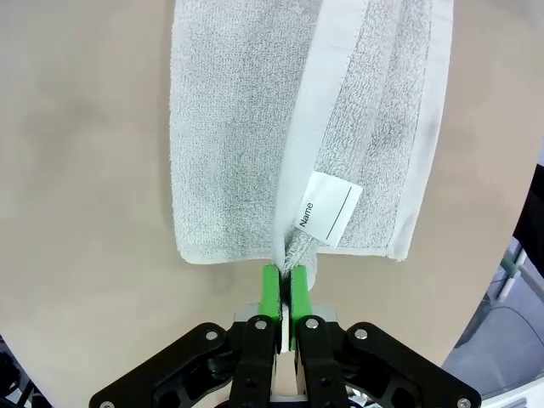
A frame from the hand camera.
1. Depth to the point at (326,46), please. A rough figure will do. Tell me briefly.
Looks like 154 mm.
2. need distance the point at (138,198) to the point at (188,163)
A rough figure will do. Tell me briefly.
Around 46 mm.
3. Does the point at (429,19) sit beyond the 60 mm mark from the camera? Reply YES or NO.
YES
4. The point at (340,195) is less than 400 mm from camera, true? Reply YES or NO.
YES
